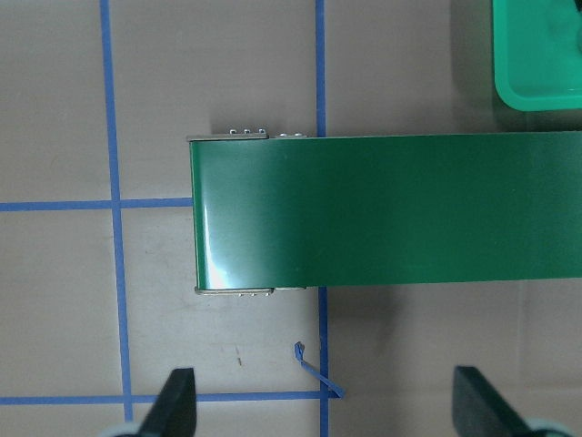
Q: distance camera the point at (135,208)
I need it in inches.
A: Seen from the camera, the point at (135,208) lies at a depth of 19.3 inches.
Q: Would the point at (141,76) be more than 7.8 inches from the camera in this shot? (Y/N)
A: Y
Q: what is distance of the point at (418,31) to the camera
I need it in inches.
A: The z-distance from the camera to the point at (418,31) is 18.7 inches.
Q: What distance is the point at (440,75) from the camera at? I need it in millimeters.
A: In camera coordinates, the point at (440,75) has a depth of 479 millimeters.
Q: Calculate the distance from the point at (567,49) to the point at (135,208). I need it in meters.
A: The distance separating the point at (567,49) and the point at (135,208) is roughly 0.528 meters.
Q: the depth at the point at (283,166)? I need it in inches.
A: The camera sees the point at (283,166) at a depth of 16.3 inches.
